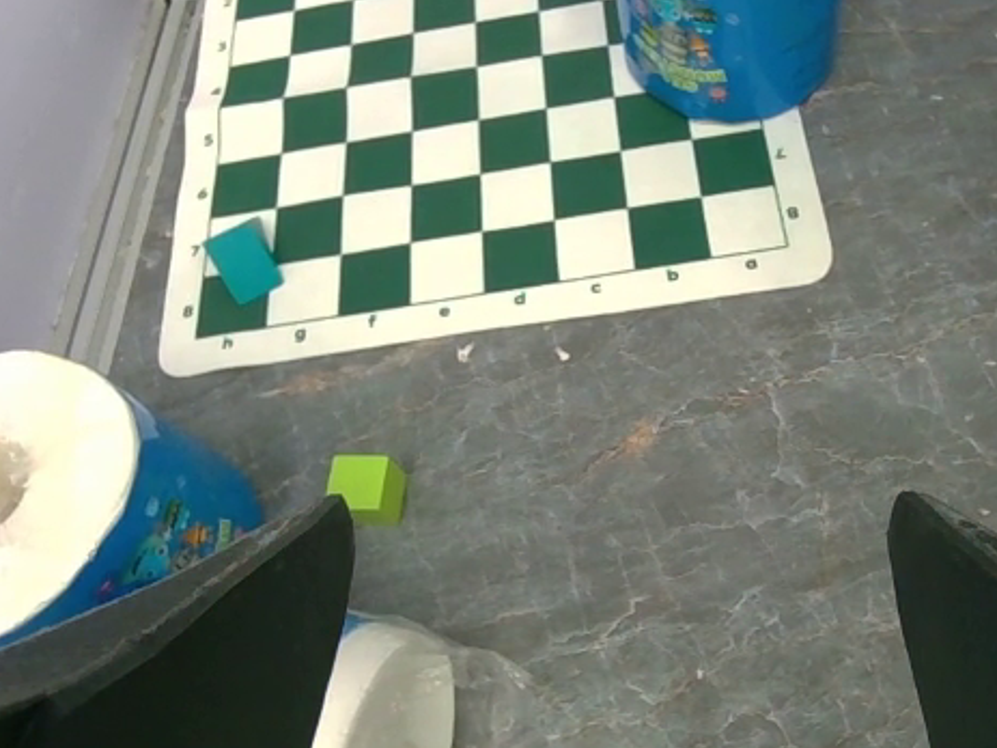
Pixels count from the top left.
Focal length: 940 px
Q1. In the camera image, with column numbers increasing leftward, does the small green cube @ (367,477) have a larger or smaller column number than the gripper? Answer in JSON.
A1. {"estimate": "larger"}

Q2. Would shifting the gripper to the left, as the camera sees it, shrink its sideways misalignment with the teal block @ (233,248)? Answer in JSON.
A2. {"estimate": "yes"}

Q3. Panning which way, left or right, would bring the teal block @ (233,248) through the centre of the view before it exits? Answer in JSON.
A3. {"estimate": "left"}

